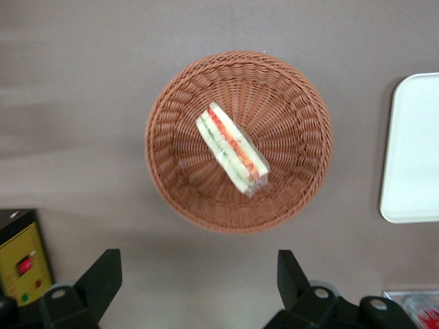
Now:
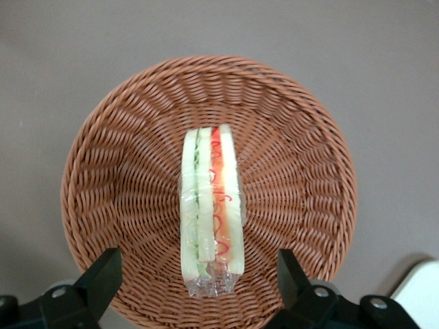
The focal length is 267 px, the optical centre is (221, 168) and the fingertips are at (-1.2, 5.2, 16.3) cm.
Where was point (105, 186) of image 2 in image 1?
[170, 157]
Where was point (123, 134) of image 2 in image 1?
[169, 125]
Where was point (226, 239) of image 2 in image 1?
[249, 161]
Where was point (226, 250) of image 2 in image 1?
[252, 167]
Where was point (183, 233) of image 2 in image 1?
[228, 172]
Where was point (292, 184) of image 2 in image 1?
[287, 117]
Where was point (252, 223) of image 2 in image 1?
[268, 153]
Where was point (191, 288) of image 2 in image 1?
[248, 193]
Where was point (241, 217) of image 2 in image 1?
[251, 147]
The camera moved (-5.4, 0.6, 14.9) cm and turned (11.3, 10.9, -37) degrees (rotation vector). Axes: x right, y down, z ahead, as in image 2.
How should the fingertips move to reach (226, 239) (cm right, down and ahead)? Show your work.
Match in image 1: (249, 161)
Lens distortion: small
Without the rotation = (249, 161) rotated by (-11.3, -10.9, 37) degrees = (183, 213)
Shift in x = 183 − 226 = -43 px
Pixels from centre = 183 − 221 = -38 px
Depth = (focal length × move right − pixels from centre × move ahead) ÷ shift = (267 × (-5.4) − (-38) × 14.9) ÷ (-43) = (-1441.8 − (-566.2)) ÷ (-43) = -875.6 ÷ (-43) = 20.4 cm
Right of the camera = (x − centre x) × depth ÷ focal length = (226 − 221) × 20.4 ÷ 267 = 0.4 cm
Down from the camera = (y − centre y) × depth ÷ focal length = (239 − 168) × 20.4 ÷ 267 = 5.4 cm
Offset = (right, down, depth) − fingertips = (0.4, 5.4, 20.4) − (-1.2, 5.2, 16.3) = (1.6, 0.2, 4.1) cm
Between the fingers? no
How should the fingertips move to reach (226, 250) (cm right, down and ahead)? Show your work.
Match in image 1: (252, 167)
Lens distortion: small
Without the rotation = (252, 167) rotated by (-11.3, -10.9, 37) degrees = (182, 220)
Shift in x = 182 − 226 = -44 px
Pixels from centre = 182 − 221 = -39 px
Depth = (focal length × move right − pixels from centre × move ahead) ÷ shift = (267 × (-5.4) − (-39) × 14.9) ÷ (-44) = (-1441.8 − (-581.1)) ÷ (-44) = -860.7 ÷ (-44) = 19.6 cm
Right of the camera = (x − centre x) × depth ÷ focal length = (226 − 221) × 19.6 ÷ 267 = 0.4 cm
Down from the camera = (y − centre y) × depth ÷ focal length = (250 − 168) × 19.6 ÷ 267 = 6.0 cm
Offset = (right, down, depth) − fingertips = (0.4, 6.0, 19.6) − (-1.2, 5.2, 16.3) = (1.6, 0.8, 3.3) cm
Between the fingers? no
